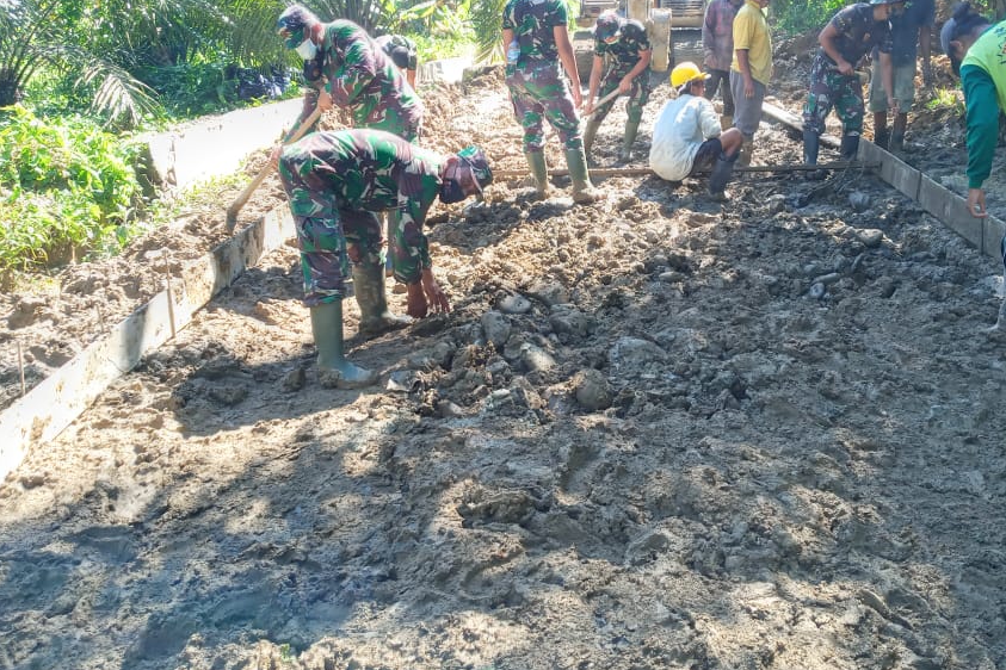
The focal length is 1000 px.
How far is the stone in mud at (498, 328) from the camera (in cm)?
511.5
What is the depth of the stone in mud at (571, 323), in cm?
532.8
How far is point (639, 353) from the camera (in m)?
4.91
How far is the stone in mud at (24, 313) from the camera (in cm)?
546.5
